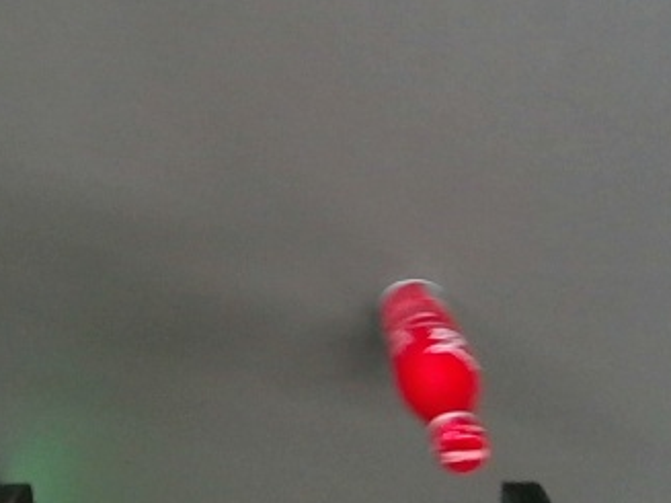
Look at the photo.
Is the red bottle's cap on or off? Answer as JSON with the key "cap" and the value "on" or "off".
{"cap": "on"}
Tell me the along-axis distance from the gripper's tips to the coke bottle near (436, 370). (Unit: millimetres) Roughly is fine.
306
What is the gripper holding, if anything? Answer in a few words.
Nothing
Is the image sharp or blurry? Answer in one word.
Blurry
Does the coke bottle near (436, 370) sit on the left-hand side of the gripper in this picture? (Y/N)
N
